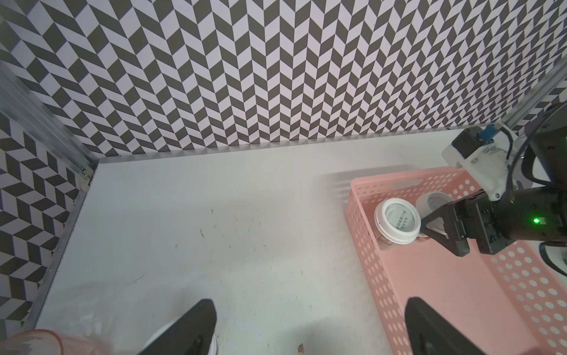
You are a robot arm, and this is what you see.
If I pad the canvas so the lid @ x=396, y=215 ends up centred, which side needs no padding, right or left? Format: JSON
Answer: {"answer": "left"}
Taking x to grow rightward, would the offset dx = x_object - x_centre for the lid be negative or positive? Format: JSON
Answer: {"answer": "positive"}
